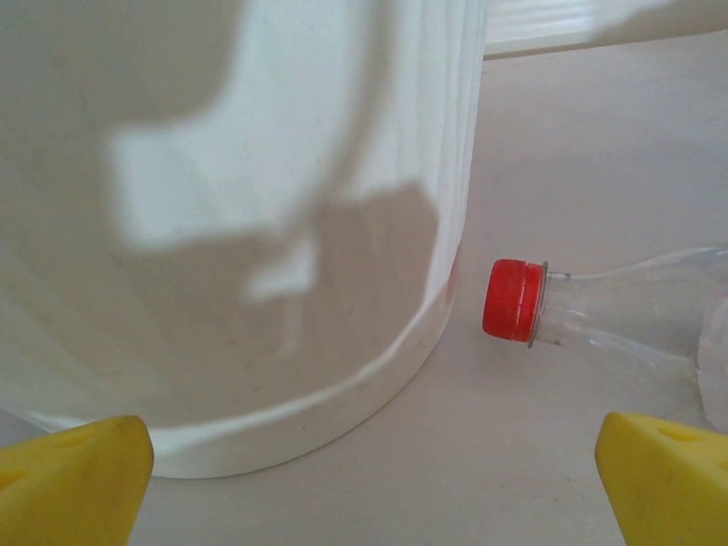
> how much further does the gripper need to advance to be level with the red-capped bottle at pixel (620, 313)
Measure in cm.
The fingertips would draw even with the red-capped bottle at pixel (620, 313) after a forward move of 10.1 centimetres.
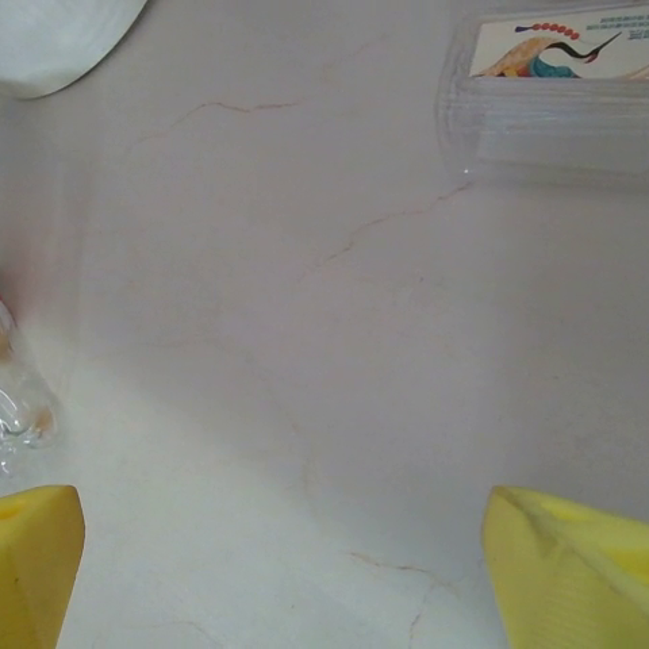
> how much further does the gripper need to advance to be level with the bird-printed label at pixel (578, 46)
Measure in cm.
The fingertips would draw even with the bird-printed label at pixel (578, 46) after a forward move of 15.4 centimetres.
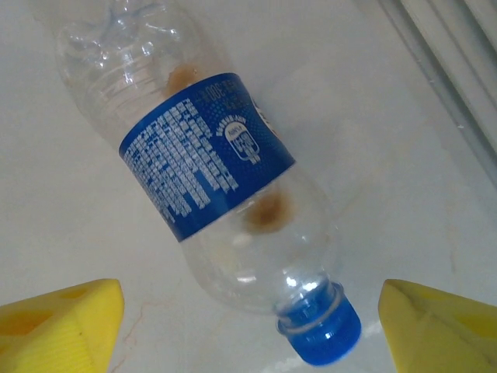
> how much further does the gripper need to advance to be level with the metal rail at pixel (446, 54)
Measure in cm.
The fingertips would draw even with the metal rail at pixel (446, 54) after a forward move of 8.2 centimetres.
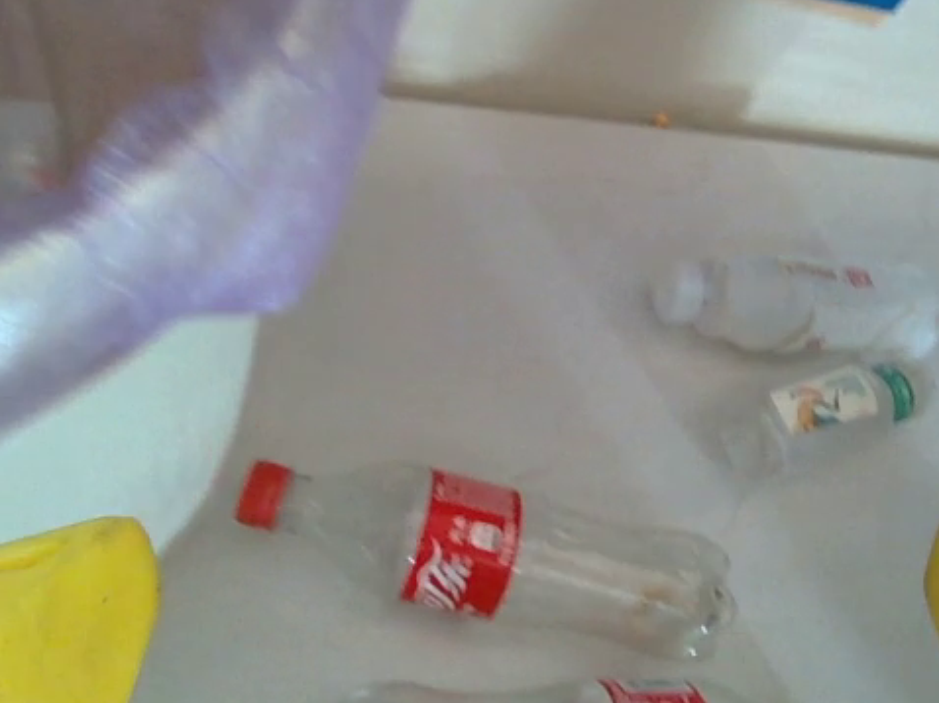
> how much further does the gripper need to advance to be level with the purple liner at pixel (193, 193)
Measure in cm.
The fingertips would draw even with the purple liner at pixel (193, 193) after a forward move of 5.3 centimetres.
